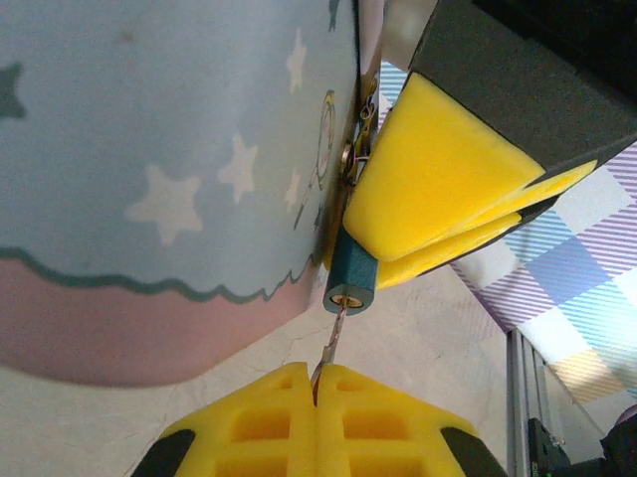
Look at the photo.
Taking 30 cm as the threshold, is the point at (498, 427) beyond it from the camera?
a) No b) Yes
b

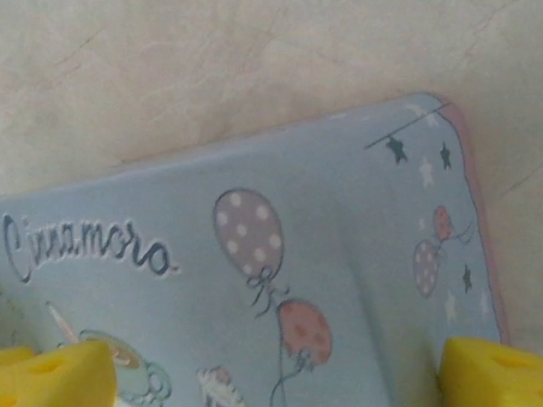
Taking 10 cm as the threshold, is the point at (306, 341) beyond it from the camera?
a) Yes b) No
b

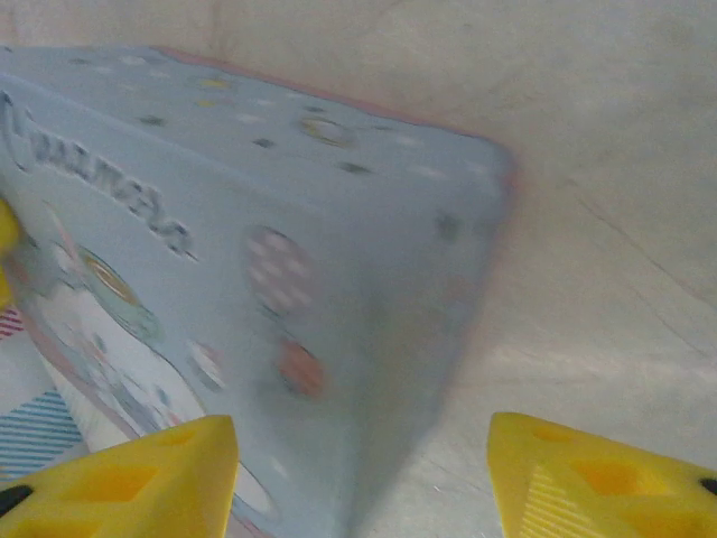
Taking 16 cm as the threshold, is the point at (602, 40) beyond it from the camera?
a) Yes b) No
b

